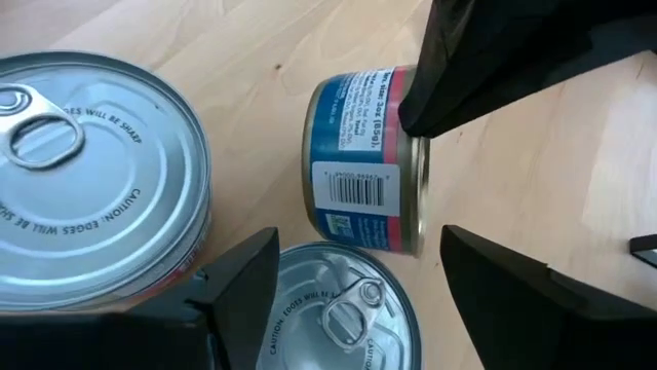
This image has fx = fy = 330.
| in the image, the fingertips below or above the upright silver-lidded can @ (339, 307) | above |
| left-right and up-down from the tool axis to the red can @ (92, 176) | 87 millimeters left and 21 millimeters up |
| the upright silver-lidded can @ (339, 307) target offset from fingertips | 5 millimeters left, 45 millimeters down and 21 millimeters forward |
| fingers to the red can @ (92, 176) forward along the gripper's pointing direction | 6 millimeters |
